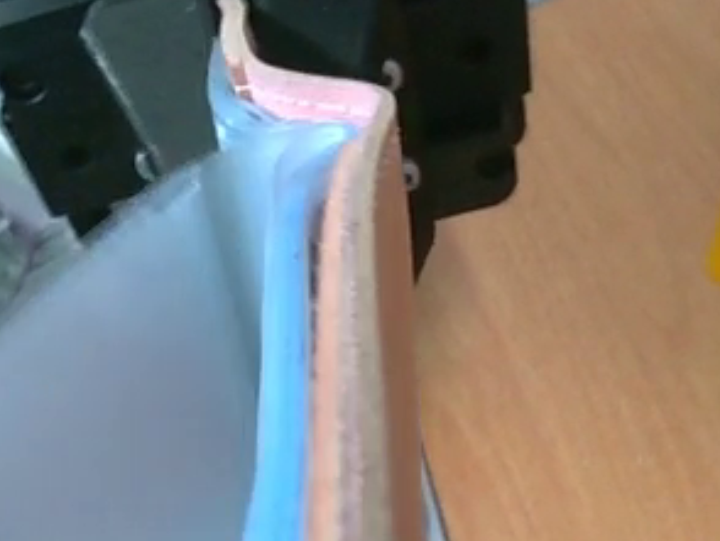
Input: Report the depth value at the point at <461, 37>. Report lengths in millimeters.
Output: 187 millimeters
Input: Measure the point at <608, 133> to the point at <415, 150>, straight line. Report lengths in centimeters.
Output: 42 centimeters
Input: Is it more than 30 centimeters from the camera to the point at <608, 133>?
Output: yes
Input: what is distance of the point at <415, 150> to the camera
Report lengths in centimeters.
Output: 19 centimeters
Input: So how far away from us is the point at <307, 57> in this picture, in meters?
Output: 0.15 meters
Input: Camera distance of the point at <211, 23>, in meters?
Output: 0.15 meters
